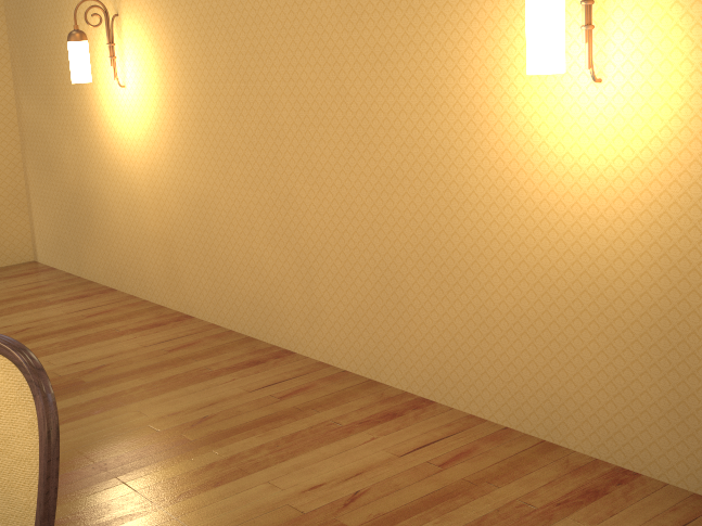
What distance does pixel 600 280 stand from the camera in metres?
3.22

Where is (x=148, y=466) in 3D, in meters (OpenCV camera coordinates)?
(-0.73, 0.73, 3.46)

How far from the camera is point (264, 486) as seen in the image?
10.7 ft

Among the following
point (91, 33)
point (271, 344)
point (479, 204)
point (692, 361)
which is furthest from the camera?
point (91, 33)

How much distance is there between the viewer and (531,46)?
2.85 m

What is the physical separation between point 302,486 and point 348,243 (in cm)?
126

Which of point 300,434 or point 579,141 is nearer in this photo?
point 579,141

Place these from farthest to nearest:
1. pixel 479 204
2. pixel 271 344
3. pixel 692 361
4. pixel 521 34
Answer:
pixel 271 344 > pixel 479 204 > pixel 521 34 > pixel 692 361

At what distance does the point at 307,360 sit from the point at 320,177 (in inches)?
34.8

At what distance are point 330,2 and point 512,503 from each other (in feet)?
6.98

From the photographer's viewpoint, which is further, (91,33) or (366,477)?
(91,33)

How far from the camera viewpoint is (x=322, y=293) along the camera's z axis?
14.4 ft

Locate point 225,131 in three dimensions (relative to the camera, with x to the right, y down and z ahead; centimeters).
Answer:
(-63, -66, 477)

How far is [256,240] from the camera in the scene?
4730mm

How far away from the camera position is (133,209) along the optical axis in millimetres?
5677

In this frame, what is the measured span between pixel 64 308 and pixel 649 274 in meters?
3.71

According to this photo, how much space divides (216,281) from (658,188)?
8.85ft

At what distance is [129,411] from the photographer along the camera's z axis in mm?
3993

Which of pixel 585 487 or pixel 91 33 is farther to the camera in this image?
pixel 91 33

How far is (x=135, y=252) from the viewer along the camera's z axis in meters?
5.77

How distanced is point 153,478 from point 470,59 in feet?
6.11

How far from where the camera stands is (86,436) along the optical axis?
3.75 metres

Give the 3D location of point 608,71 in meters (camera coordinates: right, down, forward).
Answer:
(0.80, -0.60, 3.04)
